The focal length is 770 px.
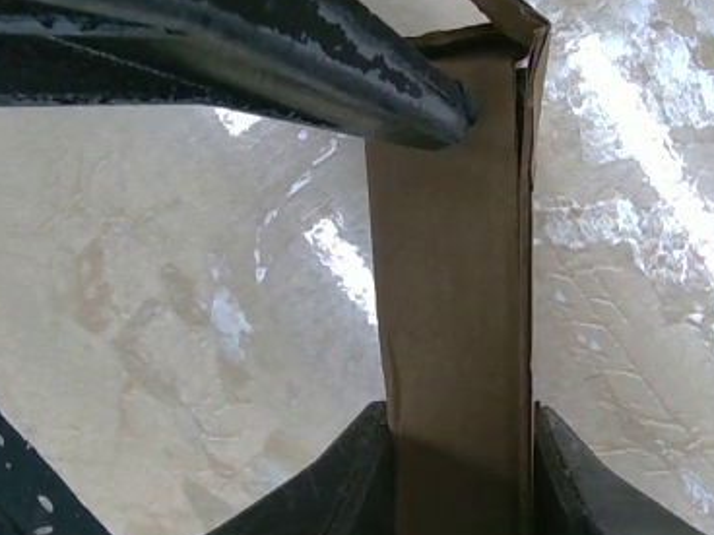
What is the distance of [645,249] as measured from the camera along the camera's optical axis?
191 millimetres

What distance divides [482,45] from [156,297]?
13.6cm

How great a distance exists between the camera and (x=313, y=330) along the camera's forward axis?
0.211 metres

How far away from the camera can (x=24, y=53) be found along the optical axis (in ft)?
0.269

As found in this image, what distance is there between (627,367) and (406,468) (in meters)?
0.099

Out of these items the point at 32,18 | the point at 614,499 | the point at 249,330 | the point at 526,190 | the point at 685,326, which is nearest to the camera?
the point at 32,18

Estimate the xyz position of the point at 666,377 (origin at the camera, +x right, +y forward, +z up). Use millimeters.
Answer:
(83, 195, -29)

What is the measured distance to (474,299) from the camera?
0.114 meters

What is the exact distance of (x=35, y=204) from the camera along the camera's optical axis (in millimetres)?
219

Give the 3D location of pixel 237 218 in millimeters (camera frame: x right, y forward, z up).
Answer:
(-31, 210, 13)

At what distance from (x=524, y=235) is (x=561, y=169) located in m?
0.087

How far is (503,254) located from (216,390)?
0.423ft

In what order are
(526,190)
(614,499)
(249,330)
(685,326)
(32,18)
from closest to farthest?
(32,18) < (614,499) < (526,190) < (685,326) < (249,330)

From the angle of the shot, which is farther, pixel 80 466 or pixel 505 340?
pixel 80 466

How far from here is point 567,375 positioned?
0.200 m

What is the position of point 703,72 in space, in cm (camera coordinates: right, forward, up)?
(8.5, 18.1, 4.8)

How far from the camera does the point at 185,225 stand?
213 mm

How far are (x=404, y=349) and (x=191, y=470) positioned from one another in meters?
0.128

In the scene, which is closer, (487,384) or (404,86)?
(404,86)

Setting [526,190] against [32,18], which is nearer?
[32,18]

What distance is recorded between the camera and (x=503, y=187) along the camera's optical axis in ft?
0.361

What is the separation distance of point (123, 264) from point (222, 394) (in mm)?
44

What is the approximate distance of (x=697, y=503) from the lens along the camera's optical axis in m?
0.199
